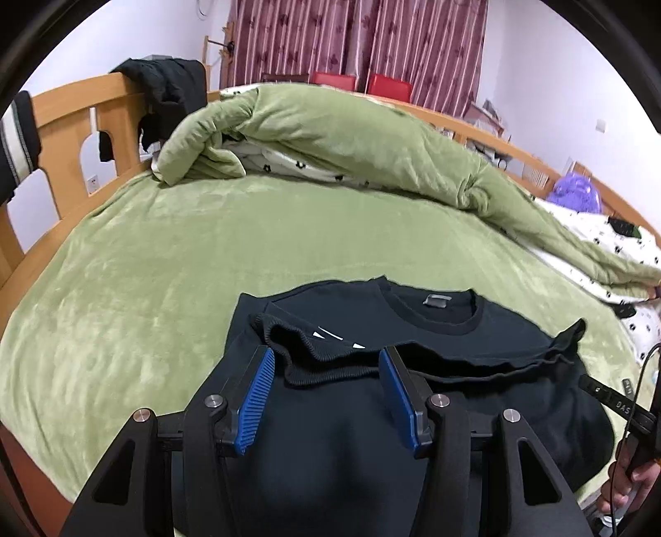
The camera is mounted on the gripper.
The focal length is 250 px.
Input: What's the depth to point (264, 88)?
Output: 51 cm.
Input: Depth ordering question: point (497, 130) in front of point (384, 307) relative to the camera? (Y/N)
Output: N.
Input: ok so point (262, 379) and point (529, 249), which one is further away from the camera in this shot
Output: Point (529, 249).
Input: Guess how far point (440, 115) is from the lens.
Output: 79 cm.
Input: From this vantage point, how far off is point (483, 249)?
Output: 51 cm.
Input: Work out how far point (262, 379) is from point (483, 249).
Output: 58 cm.
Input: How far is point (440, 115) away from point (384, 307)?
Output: 95 cm.
